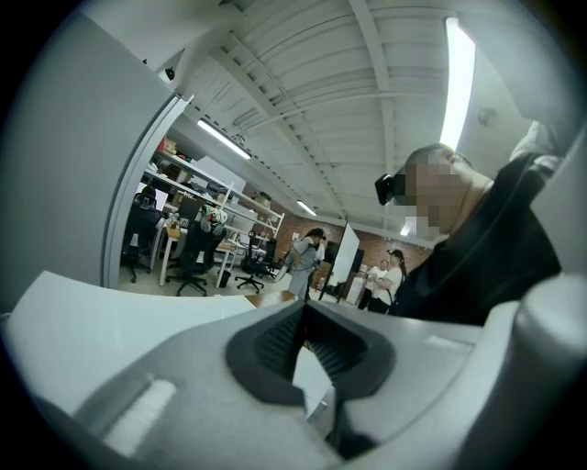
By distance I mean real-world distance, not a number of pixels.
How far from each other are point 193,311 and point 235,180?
6.062m

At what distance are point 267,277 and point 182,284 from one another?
2.260m

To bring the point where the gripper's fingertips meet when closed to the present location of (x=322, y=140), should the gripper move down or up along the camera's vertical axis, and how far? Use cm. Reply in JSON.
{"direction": "up", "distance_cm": 149.1}

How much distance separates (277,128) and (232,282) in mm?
2675

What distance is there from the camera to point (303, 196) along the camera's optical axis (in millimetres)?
4457

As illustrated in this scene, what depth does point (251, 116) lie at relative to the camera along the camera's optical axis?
5.718 feet

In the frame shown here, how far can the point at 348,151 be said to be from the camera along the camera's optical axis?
190.9 cm

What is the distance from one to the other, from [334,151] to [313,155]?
1.481ft

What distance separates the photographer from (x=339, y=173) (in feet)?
8.562

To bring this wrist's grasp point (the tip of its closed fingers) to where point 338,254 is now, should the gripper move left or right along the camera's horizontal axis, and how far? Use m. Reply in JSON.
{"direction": "right", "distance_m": 0.513}

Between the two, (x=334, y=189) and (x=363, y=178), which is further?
(x=334, y=189)

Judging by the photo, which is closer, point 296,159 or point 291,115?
point 291,115

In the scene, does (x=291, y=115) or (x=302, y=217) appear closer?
(x=291, y=115)

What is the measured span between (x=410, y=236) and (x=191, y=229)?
521.5 centimetres

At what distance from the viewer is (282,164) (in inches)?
119.87

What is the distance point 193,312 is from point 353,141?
2298 mm

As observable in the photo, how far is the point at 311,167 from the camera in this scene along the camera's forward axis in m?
2.495

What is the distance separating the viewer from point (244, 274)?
3.003 meters

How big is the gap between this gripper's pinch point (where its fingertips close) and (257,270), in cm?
272.1

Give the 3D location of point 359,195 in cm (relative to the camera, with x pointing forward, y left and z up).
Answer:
(311.5, -151.0, 92.9)

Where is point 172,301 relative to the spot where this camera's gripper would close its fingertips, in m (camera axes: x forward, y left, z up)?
(0.085, 0.240, -0.074)

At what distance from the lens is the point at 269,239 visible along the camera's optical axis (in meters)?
3.896

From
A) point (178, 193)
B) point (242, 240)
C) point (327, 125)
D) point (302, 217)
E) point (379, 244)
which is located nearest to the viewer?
point (327, 125)

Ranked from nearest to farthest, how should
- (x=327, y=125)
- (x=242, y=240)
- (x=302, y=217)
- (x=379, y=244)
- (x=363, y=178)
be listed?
(x=327, y=125) → (x=363, y=178) → (x=242, y=240) → (x=379, y=244) → (x=302, y=217)

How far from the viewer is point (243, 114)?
67.78 inches

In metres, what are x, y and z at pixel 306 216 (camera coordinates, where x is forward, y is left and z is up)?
(5.058, -0.387, 0.642)

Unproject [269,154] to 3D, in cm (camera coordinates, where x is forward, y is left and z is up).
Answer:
(278.6, 59.5, 173.7)
